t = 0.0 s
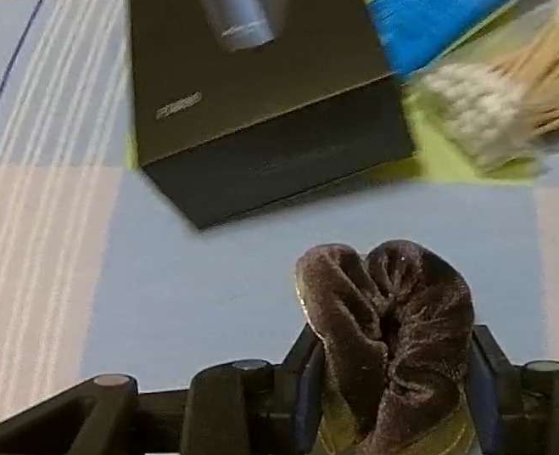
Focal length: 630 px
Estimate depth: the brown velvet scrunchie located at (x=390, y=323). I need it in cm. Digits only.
14.0
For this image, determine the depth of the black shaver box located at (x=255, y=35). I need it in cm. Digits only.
18.5
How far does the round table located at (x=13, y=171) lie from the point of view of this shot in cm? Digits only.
24.1
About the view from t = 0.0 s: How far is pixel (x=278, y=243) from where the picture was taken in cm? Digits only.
21.1
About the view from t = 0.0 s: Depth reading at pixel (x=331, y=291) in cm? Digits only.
14.2
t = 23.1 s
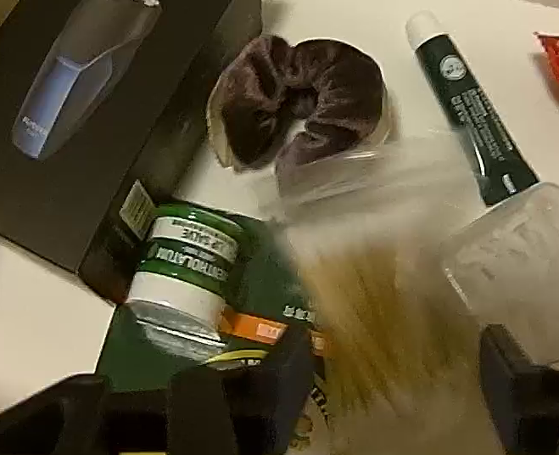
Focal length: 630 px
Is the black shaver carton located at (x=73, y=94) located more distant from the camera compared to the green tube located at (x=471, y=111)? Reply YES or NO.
NO
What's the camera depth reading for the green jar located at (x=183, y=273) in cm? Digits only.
19.7
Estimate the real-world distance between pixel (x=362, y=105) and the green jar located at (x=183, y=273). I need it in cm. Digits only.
8.1
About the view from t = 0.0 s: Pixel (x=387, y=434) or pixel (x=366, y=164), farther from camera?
pixel (x=366, y=164)
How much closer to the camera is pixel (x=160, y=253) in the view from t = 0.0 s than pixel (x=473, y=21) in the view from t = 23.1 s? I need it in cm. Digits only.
4.2
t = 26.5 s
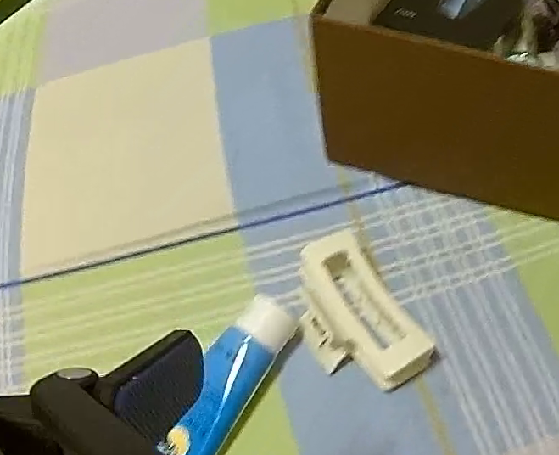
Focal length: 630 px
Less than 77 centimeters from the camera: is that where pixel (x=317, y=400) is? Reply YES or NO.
YES
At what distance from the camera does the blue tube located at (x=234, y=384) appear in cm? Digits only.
31.2
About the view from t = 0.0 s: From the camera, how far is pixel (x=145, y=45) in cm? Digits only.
19.8
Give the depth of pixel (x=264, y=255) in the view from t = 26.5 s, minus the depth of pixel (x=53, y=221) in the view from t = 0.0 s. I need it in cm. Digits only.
14.5
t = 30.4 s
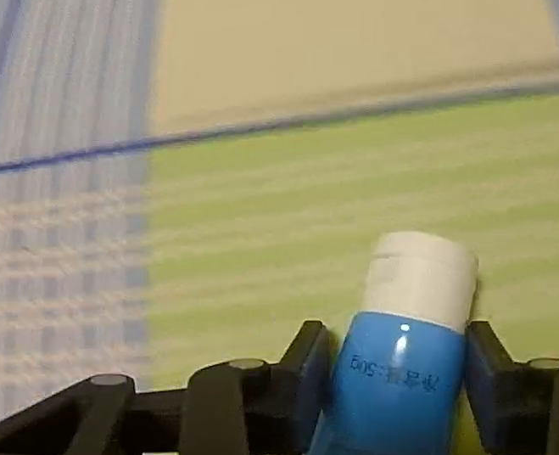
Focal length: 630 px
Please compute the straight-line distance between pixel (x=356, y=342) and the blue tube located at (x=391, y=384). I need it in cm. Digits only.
1.4
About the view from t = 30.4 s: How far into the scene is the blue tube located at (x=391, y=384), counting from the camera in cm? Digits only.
13.9
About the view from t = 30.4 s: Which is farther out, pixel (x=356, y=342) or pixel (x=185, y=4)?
pixel (x=185, y=4)
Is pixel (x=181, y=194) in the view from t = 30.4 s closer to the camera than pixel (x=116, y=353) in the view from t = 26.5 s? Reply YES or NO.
YES
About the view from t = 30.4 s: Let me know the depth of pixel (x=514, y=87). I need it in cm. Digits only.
19.9
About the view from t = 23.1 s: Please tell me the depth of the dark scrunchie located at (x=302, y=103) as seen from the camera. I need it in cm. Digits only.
21.3
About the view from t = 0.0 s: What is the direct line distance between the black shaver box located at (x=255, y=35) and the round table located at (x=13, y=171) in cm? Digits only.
12.0
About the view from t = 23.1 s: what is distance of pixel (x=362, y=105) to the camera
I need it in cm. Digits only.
20.8
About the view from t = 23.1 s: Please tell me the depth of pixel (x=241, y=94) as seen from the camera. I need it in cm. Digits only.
21.3
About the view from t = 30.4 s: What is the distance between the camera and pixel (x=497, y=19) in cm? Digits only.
21.0
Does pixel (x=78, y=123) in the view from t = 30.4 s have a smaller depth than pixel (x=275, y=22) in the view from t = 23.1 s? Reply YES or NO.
YES
